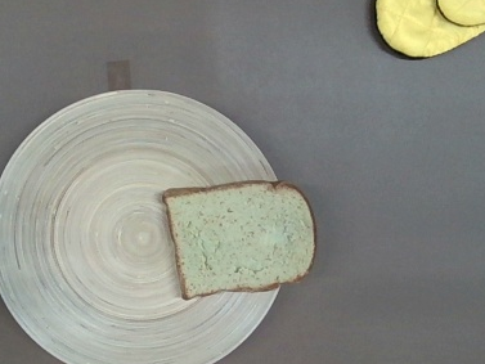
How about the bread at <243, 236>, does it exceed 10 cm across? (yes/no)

Yes.

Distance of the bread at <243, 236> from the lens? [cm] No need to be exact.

About 49 cm.

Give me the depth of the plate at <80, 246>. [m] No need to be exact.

About 0.53 m.

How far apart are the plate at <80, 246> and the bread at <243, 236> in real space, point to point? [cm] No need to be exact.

About 17 cm.

